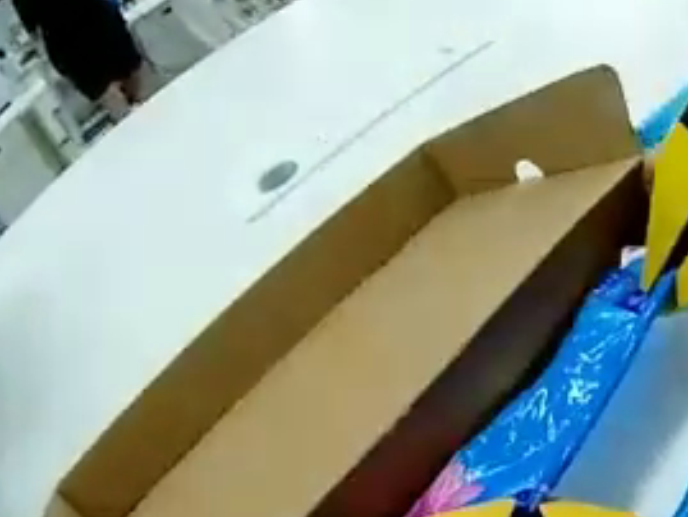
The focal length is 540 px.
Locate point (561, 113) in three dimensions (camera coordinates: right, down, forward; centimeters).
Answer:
(8.8, -6.2, 20.8)

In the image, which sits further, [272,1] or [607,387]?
[272,1]

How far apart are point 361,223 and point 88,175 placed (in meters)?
0.66

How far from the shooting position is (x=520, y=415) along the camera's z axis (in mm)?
139

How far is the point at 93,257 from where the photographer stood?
0.56 meters

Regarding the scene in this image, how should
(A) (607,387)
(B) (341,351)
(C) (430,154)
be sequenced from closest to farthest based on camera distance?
1. (A) (607,387)
2. (B) (341,351)
3. (C) (430,154)

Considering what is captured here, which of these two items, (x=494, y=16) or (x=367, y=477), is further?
(x=494, y=16)

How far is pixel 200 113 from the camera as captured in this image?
70.8 cm

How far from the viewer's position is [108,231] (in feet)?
1.91

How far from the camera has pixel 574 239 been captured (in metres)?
0.17

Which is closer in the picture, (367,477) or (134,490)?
(367,477)

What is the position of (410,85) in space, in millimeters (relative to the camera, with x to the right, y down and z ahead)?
(57, -163, 494)

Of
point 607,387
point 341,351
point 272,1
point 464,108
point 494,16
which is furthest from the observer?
point 272,1

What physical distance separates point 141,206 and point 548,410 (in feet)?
1.77

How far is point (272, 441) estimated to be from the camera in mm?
206

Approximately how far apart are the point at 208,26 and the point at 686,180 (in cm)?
291.1

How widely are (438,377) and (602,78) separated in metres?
0.13

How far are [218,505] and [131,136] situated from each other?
0.73 meters

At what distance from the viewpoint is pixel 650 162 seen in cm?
17.0

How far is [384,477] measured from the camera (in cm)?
14.8

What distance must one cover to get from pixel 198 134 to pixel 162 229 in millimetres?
185

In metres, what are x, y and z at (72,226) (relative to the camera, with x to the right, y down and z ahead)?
(-0.374, -0.041, 0.664)

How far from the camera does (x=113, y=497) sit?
259 mm
